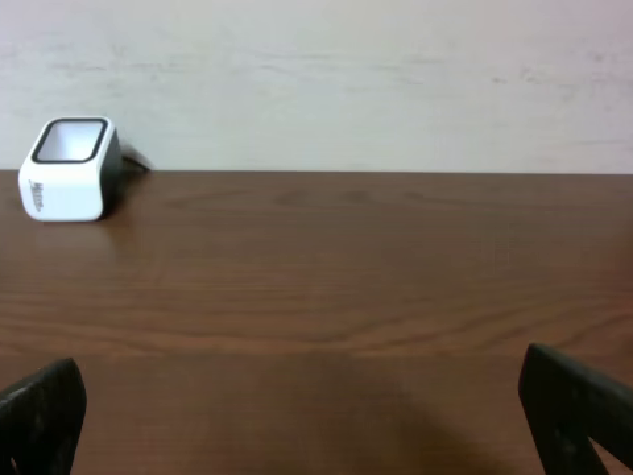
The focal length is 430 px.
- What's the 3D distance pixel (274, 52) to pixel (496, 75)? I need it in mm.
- 277mm
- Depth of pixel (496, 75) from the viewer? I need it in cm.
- 54.4cm
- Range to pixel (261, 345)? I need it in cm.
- 31.8cm
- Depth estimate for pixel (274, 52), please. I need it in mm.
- 512mm
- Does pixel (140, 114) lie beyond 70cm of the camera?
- No
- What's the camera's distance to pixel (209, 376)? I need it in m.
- 0.290m
